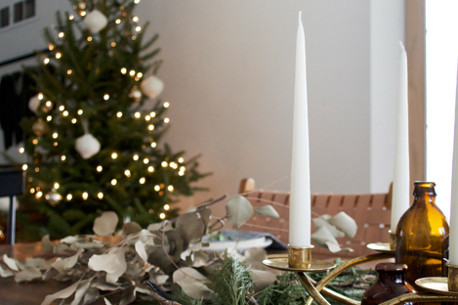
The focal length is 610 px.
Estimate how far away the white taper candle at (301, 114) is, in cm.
50.0
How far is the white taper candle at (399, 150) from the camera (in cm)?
66.8
